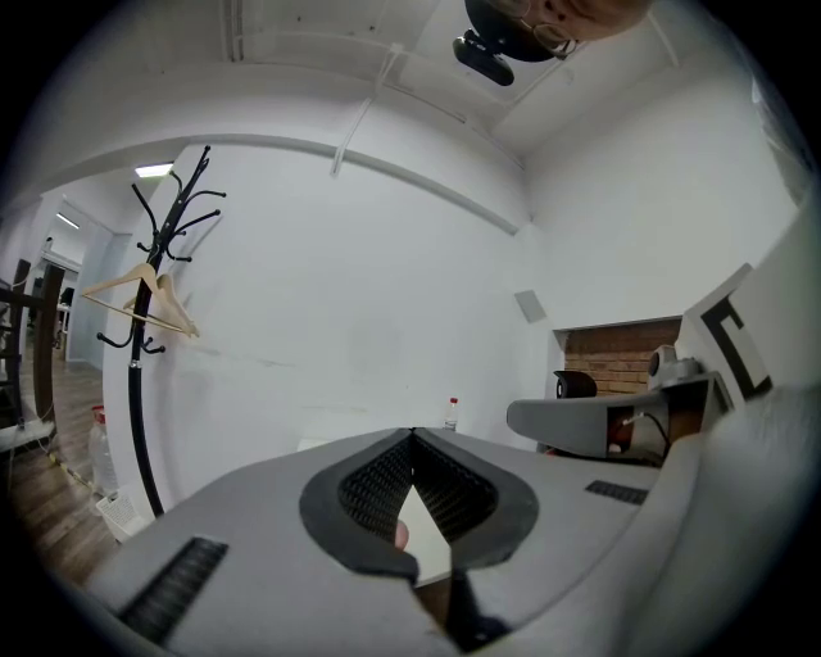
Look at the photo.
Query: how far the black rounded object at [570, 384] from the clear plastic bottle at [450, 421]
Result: Best guess: 0.62 metres.
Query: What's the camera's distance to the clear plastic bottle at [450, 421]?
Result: Somewhere near 0.84 metres.
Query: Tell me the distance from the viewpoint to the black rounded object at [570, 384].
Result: About 0.77 metres from the camera.
